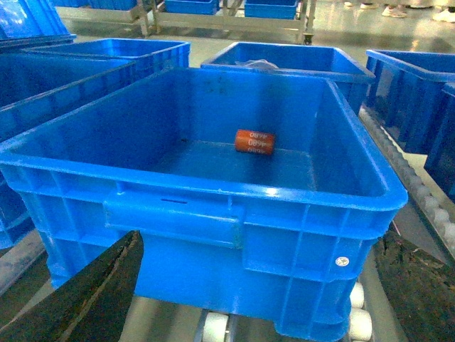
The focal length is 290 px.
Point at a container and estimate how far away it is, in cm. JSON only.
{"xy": [253, 235], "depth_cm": 21.1}
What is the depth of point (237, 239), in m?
0.198
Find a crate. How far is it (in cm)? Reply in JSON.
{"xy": [330, 63], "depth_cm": 93.4}
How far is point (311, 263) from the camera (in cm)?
22.0
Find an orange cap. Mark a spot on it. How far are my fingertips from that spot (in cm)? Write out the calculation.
Where the fingertips would meet: pixel (257, 241), depth ≈ 10.1 cm
Orange cap: pixel (250, 142), depth ≈ 57.9 cm
Forward = object depth − fingertip depth = 57.9 − 10.1 = 47.8 cm
Right of the fingertips ≈ 2.9 cm
Down from the fingertips ≈ -9.4 cm
Straight-line distance = √(forward² + right² + down²) = √(47.8² + 2.9² + (-9.4)²) = 48.8 cm
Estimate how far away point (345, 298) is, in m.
0.240
